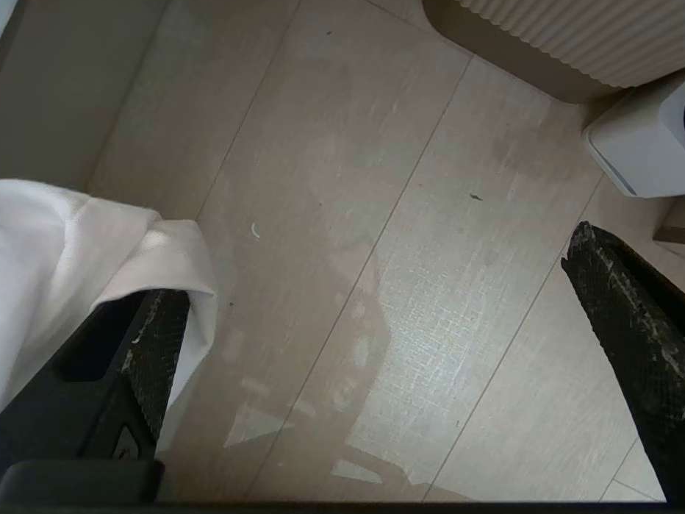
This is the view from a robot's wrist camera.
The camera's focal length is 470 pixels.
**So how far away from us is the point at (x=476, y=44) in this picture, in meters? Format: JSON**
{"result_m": 0.600}

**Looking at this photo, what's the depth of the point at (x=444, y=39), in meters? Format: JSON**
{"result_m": 0.623}

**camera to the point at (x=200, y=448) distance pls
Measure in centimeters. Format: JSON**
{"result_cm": 66.1}

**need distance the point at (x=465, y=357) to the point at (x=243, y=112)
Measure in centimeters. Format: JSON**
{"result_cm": 44.5}

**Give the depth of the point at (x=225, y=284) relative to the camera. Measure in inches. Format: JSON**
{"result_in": 25.2}

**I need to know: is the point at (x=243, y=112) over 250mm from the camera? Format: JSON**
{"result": true}

